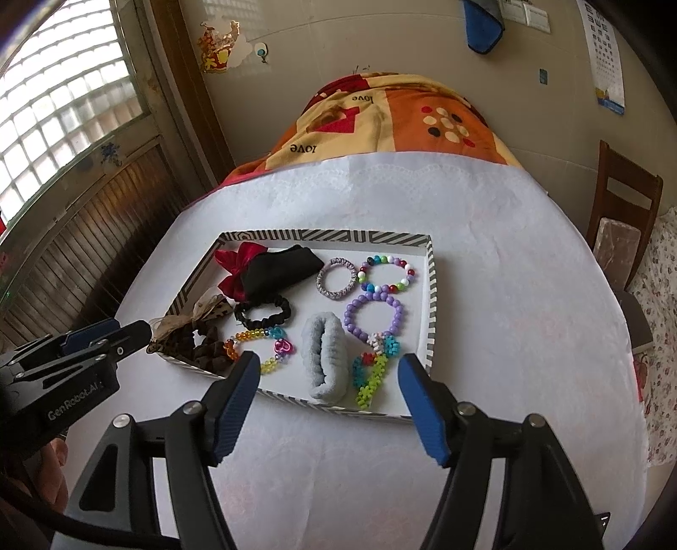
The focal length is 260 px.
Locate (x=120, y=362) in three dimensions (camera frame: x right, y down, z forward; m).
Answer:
(-0.333, 0.119, 0.308)

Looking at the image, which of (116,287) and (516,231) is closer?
(516,231)

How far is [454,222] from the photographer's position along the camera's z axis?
0.355m

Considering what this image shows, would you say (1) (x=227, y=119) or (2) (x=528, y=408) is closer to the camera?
(2) (x=528, y=408)

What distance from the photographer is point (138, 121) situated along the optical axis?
431 mm

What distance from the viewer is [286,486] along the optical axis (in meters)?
0.185

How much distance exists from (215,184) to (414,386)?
0.884m

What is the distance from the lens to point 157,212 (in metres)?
0.581

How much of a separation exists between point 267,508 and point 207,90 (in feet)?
3.276

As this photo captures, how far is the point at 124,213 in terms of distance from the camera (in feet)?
1.554

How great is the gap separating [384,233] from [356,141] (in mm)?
238

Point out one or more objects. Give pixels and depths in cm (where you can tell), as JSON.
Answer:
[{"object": "wooden chair", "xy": [626, 211]}, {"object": "grey scrunchie", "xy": [326, 360], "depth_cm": 22.0}, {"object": "black scrunchie", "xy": [262, 315], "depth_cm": 31.9}]

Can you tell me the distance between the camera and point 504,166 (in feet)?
1.210

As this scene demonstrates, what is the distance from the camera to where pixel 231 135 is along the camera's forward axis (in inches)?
28.54

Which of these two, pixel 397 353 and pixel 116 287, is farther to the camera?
pixel 116 287

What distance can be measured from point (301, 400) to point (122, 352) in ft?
0.480

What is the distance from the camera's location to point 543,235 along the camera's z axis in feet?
1.013

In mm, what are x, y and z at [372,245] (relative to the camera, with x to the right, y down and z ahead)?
(62, -60, 346)
